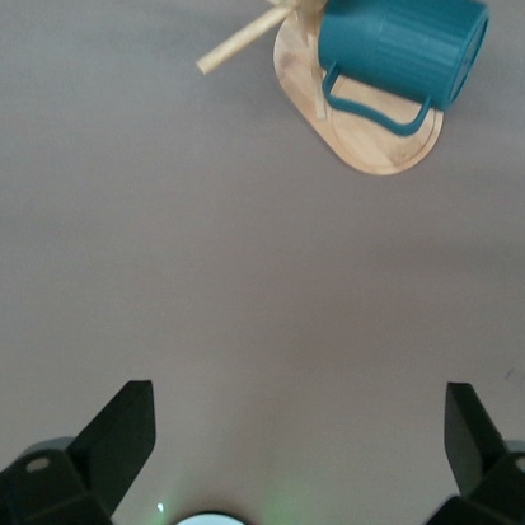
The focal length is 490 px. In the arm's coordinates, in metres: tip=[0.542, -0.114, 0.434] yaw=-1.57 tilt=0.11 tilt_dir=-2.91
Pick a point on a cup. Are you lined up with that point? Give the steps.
Cup: pixel (403, 36)
Going straight down, the gripper lands at: (312, 205)
Error right in the picture ≈ 0.064 m
Error up in the picture ≈ 0.149 m
Picture right, in the arm's axes = (cos(yaw), sin(yaw)) = (cos(-1.57), sin(-1.57)) = (0.001, -1.000)
Picture up, in the arm's axes = (-sin(yaw), cos(yaw)) = (1.000, 0.001)
Move = error right × picture right + error up × picture up = 0.064 × (0.001, -1.000) + 0.149 × (1.000, 0.001) = (0.149, -0.064) m
Goal = tip + move = (0.542, -0.114) + (0.149, -0.064) = (0.691, -0.178) m
Distance to move = √(0.149² + (-0.064)²) = 0.162 m
Lined up (within 0.02 m)? 0.162 ≥ 0.02, so no
